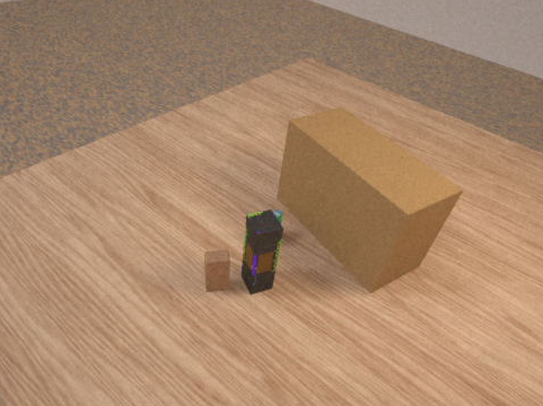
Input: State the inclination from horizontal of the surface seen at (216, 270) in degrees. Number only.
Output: 90
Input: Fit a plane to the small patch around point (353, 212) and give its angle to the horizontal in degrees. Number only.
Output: 90
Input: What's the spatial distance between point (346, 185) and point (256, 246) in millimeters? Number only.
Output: 169
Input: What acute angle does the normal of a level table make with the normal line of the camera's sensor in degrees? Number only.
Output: 50
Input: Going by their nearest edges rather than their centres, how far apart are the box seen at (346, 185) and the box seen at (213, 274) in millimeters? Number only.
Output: 181
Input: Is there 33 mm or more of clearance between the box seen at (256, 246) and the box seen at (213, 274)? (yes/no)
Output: no
